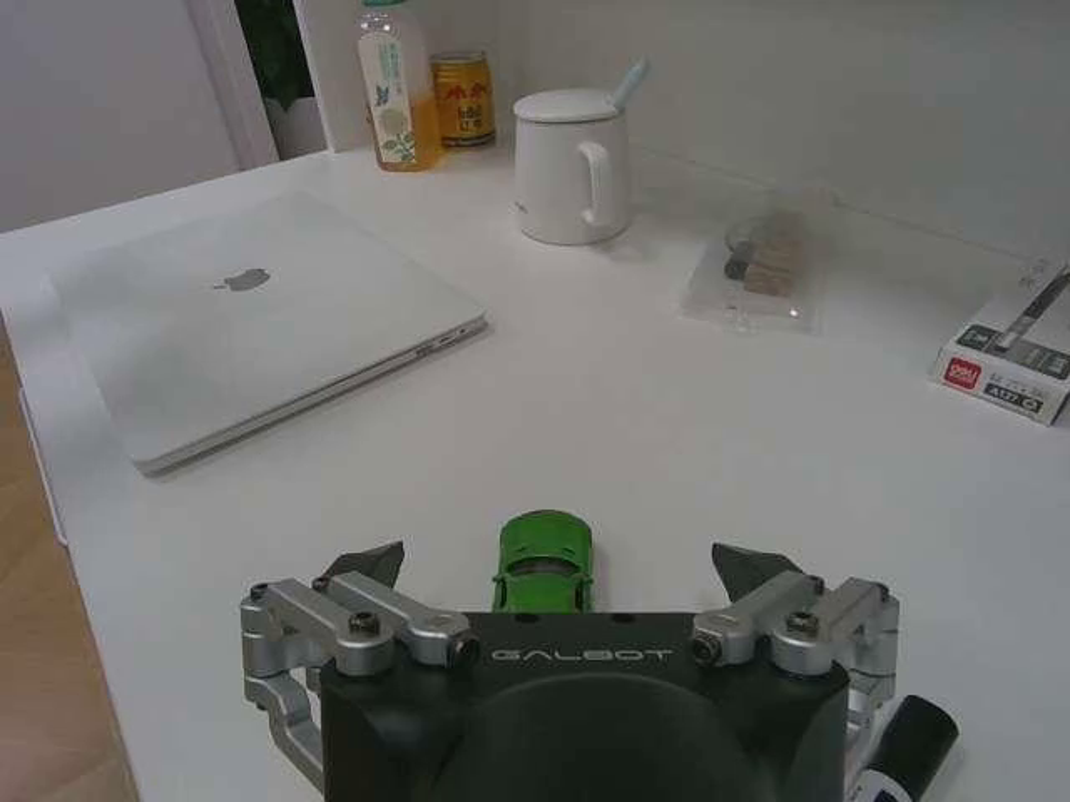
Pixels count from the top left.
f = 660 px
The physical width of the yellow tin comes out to 56 mm.
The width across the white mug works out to 79 mm.
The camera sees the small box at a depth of 310 mm.
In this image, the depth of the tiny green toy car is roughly 233 mm.
